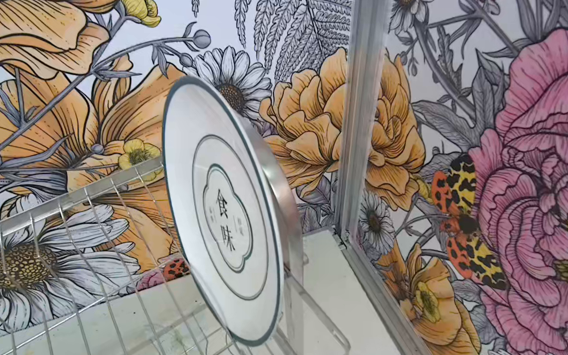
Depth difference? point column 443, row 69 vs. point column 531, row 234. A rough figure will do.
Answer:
approx. 69 millimeters
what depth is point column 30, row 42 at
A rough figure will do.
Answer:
approx. 373 millimeters
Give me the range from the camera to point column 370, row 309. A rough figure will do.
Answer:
approx. 549 millimeters
